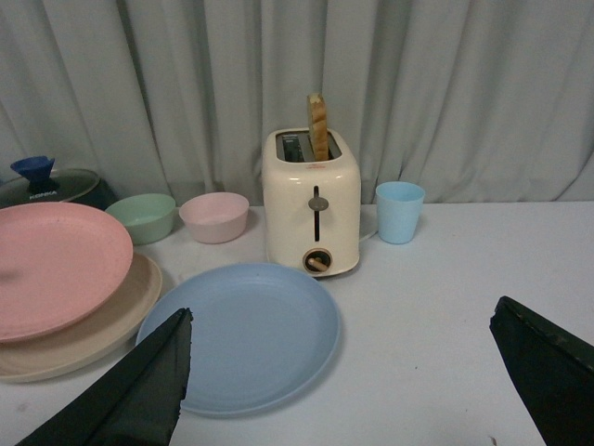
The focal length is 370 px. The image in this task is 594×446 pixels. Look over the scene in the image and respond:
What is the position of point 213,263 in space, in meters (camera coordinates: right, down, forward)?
(-0.130, 0.056, 0.577)

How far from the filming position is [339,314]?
18.72 inches

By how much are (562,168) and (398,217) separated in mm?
355

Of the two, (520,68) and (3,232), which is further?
(520,68)

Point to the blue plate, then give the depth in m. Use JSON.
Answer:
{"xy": [246, 335], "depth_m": 0.439}

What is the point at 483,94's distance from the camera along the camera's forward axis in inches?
23.77

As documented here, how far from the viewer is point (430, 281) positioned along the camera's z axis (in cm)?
52.5

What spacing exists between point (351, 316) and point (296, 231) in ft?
0.422

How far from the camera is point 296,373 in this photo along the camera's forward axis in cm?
38.8

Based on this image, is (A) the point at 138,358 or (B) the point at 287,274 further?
(B) the point at 287,274

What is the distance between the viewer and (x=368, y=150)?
2.153 feet

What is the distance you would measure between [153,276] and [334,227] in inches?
10.35

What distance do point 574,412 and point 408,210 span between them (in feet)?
1.677

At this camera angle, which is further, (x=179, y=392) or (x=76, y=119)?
(x=76, y=119)

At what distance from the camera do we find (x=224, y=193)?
0.685m

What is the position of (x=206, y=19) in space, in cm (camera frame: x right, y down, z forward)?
(-13.2, -30.2, 53.4)

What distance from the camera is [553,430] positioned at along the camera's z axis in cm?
8.0

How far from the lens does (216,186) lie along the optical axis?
0.702m
